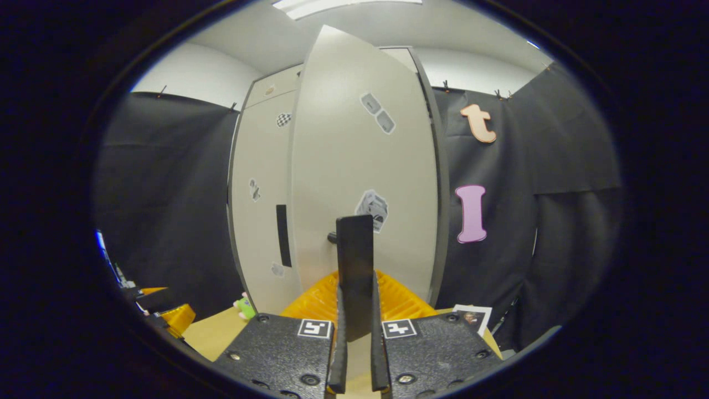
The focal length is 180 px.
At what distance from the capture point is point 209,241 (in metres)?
0.783

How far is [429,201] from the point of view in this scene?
276 millimetres

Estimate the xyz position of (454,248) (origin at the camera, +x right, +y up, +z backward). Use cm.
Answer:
(48.6, -24.9, -75.2)

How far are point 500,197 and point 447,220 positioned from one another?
0.712 m

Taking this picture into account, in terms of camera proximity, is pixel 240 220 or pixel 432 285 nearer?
pixel 432 285

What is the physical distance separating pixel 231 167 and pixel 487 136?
114.5cm

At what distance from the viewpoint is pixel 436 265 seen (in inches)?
11.01

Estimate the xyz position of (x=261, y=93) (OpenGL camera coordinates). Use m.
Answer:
(-0.288, 0.381, -0.382)

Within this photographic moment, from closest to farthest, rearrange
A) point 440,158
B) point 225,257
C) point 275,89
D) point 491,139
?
point 440,158 → point 275,89 → point 491,139 → point 225,257

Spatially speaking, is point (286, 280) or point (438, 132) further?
point (286, 280)

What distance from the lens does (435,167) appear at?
0.911ft

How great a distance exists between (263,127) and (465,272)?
1.085 metres

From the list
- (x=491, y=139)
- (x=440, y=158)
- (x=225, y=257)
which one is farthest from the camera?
(x=225, y=257)

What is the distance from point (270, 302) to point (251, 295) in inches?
3.14

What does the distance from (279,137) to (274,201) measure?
17.3 centimetres

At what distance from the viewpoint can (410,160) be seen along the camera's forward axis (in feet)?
0.871

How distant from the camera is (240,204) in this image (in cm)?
39.5

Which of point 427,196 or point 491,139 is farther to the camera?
point 491,139

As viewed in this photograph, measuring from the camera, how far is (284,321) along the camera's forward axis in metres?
0.063

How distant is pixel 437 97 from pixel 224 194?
1471 mm

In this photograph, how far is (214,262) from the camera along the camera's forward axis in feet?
2.570

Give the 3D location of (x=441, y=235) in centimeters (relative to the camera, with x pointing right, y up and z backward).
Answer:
(14.9, -6.3, -27.8)

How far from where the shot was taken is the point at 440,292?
764 millimetres
